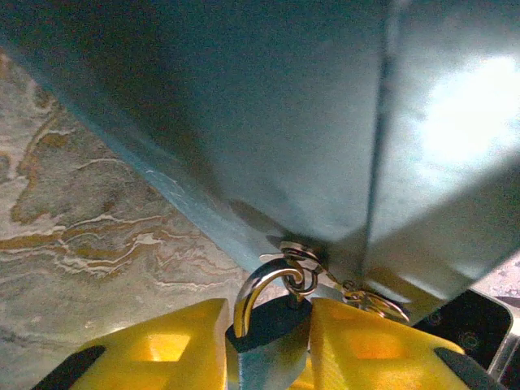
| Euclidean distance to the padlock from fingertips | 22 mm. |
